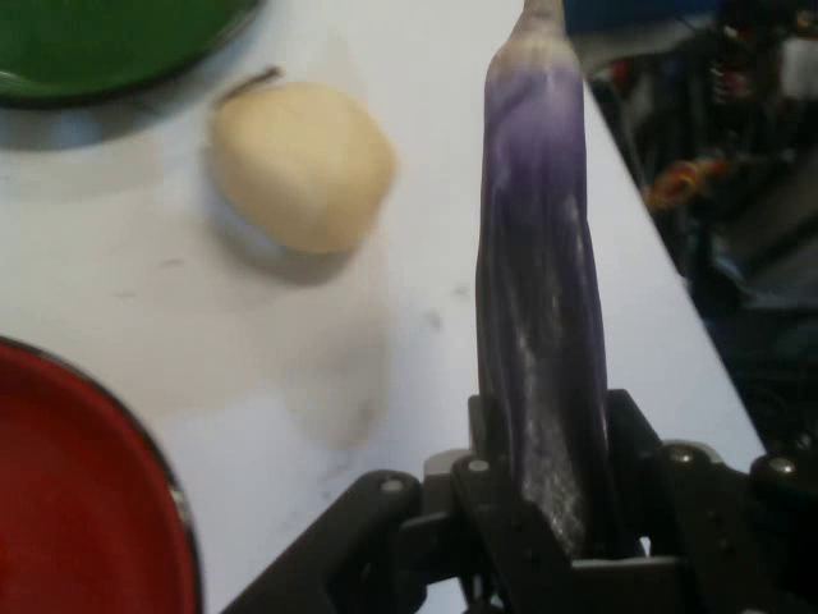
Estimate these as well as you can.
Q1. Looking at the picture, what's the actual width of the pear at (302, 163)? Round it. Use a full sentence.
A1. The real width of the pear at (302, 163) is roughly 3 inches.

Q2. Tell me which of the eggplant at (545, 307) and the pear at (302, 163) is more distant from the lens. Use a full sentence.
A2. Comparing the pear at (302, 163) and the eggplant at (545, 307), the more distant object is the pear.

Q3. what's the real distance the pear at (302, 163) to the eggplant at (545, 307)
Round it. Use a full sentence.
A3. The distance of the pear at (302, 163) from the eggplant at (545, 307) is about 8 inches.

